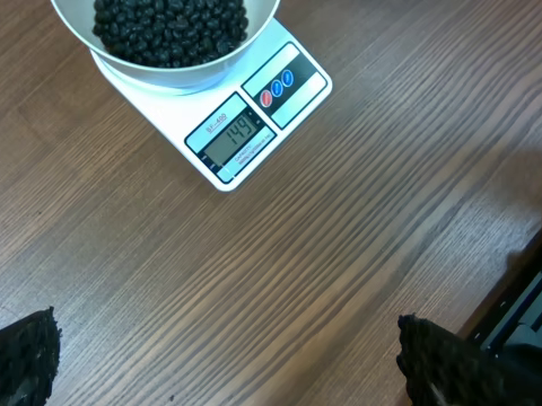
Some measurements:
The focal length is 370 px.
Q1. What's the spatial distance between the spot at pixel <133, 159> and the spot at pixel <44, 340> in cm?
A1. About 26.3 centimeters

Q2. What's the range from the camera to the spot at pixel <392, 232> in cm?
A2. About 36.6 centimeters

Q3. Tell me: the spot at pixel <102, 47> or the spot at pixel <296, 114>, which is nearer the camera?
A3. The spot at pixel <102, 47>

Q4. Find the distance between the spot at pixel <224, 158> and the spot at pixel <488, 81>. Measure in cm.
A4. About 29.6 centimeters

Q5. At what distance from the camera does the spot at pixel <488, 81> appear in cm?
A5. About 40.6 centimeters

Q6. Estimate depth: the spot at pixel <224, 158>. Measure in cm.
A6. About 32.4 centimeters

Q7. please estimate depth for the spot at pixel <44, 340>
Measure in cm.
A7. About 8.5 centimeters

